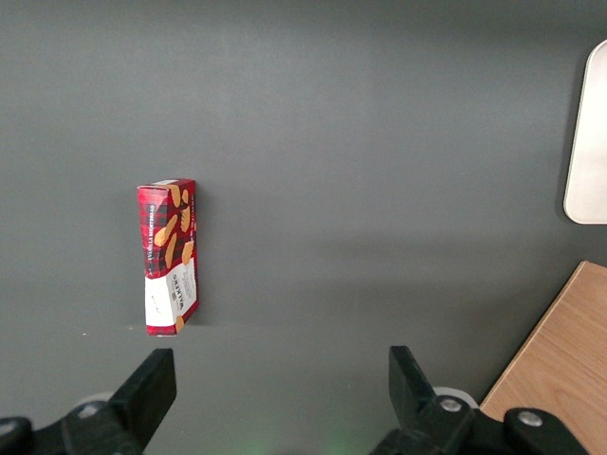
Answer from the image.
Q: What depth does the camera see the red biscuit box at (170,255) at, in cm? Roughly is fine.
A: Approximately 47 centimetres.
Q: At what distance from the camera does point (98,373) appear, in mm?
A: It's roughly 601 millimetres from the lens.
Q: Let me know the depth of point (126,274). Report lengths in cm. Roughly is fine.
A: It's 56 centimetres away.
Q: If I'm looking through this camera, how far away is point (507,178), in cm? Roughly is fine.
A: 54 centimetres, roughly.
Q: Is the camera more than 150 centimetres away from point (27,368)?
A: no
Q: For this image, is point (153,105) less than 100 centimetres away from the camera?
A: yes
